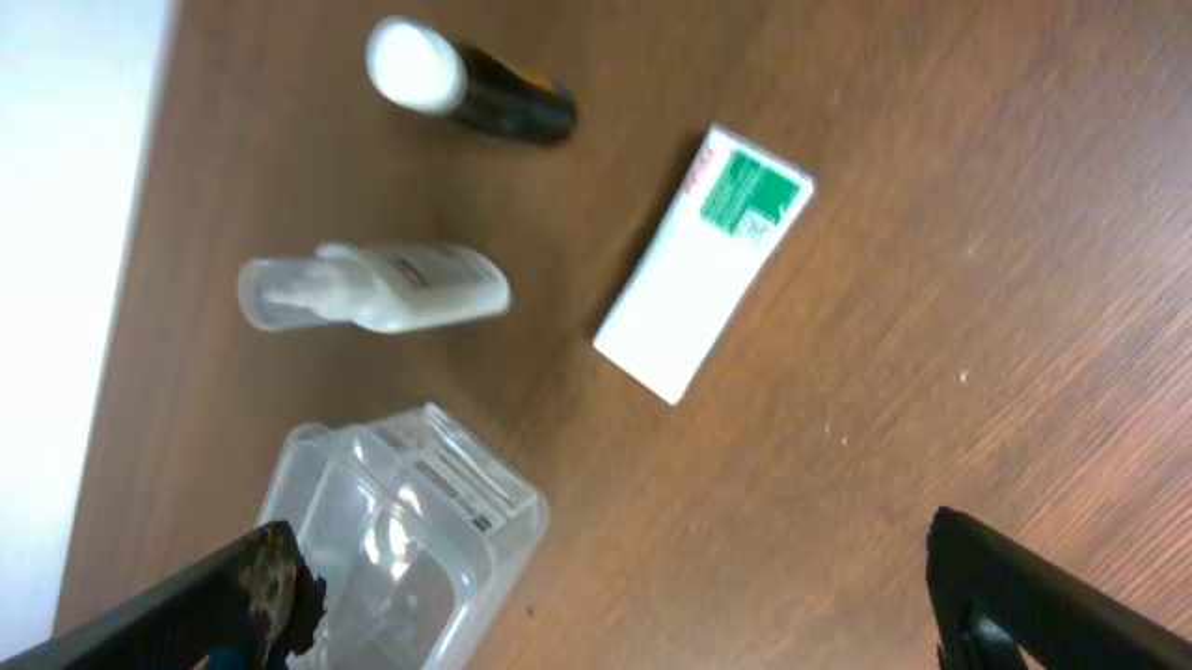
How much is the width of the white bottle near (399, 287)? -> 40 millimetres
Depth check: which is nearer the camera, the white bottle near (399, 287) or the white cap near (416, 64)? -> The white cap
